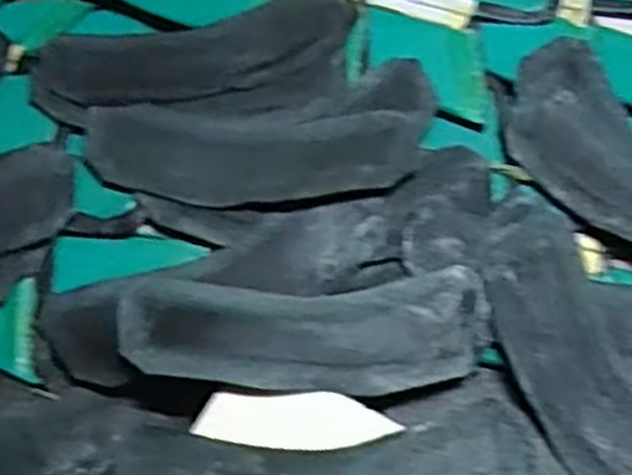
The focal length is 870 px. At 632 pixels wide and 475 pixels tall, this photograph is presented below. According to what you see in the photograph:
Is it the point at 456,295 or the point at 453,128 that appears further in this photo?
the point at 453,128

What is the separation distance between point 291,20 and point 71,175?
141 millimetres

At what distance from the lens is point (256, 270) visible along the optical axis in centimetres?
36.0

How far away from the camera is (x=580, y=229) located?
0.385 meters

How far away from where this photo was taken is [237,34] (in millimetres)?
435

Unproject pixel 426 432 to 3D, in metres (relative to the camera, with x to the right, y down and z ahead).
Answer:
(0.041, 0.072, 0.321)

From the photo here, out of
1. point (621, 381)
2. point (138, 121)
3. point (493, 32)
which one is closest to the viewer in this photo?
point (621, 381)

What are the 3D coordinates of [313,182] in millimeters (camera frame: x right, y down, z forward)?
(-1, -24, 379)

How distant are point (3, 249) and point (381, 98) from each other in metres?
0.185

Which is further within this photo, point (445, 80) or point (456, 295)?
point (445, 80)

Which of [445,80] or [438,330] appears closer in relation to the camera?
[438,330]

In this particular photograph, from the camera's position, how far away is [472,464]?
1.026ft

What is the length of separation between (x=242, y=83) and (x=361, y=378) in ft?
0.523

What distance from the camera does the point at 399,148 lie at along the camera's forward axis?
393mm

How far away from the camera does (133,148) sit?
38.8cm

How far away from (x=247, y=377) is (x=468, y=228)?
0.119 meters

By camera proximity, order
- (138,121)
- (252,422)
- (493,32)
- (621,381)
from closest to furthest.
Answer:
(252,422) → (621,381) → (138,121) → (493,32)

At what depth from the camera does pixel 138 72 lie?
41.4 cm

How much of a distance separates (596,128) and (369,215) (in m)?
0.121

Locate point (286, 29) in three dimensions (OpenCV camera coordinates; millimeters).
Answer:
(-15, -105, 439)

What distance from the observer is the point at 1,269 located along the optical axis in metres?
0.359

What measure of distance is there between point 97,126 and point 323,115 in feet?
0.342

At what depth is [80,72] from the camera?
0.411 meters
